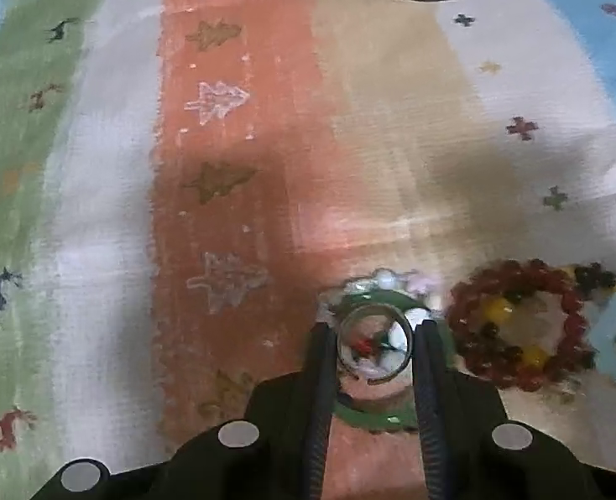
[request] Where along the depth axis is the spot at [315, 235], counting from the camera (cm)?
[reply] 28.3
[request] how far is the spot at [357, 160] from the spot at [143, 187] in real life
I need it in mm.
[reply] 132
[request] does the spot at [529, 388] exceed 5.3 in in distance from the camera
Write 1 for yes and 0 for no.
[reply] 1
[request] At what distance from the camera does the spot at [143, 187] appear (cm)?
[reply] 30.2
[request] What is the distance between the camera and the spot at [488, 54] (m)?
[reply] 0.338
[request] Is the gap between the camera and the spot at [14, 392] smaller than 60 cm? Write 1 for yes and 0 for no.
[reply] 1
